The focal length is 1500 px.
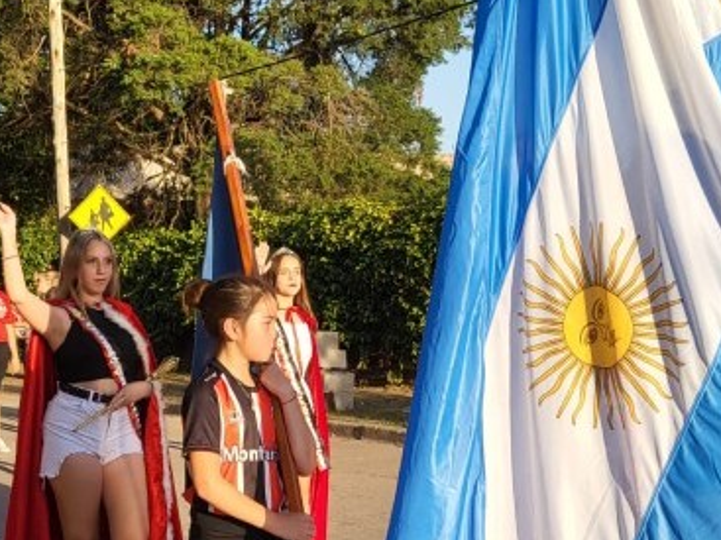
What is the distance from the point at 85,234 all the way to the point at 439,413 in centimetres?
263

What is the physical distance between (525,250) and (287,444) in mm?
904

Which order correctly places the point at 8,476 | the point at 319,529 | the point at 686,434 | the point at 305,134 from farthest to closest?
the point at 305,134 > the point at 8,476 > the point at 319,529 > the point at 686,434

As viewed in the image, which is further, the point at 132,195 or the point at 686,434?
the point at 132,195

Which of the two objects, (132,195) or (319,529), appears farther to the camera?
(132,195)

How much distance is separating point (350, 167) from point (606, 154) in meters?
23.9

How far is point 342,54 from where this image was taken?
29.4 m

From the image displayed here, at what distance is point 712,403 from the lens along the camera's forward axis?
3870 millimetres

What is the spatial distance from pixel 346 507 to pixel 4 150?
20288mm

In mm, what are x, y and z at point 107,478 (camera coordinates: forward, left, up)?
(6199, 1058, -868)

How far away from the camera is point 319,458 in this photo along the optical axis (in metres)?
4.62

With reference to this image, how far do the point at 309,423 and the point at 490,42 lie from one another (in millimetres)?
1269

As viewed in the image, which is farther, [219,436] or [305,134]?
[305,134]

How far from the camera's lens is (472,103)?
4.20m

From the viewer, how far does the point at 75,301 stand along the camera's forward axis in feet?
20.7

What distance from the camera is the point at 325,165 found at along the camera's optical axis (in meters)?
27.4

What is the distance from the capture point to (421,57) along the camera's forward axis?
30.1 meters

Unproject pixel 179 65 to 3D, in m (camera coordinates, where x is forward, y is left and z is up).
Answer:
(25.48, 3.05, 3.44)

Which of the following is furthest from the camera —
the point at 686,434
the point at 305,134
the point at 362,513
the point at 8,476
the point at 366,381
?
the point at 305,134

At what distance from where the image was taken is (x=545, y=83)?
4.20 meters

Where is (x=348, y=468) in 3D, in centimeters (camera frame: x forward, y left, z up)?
(1274, 10, -169)

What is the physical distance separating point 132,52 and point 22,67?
2.09 meters

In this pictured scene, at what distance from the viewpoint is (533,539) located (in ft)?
13.2
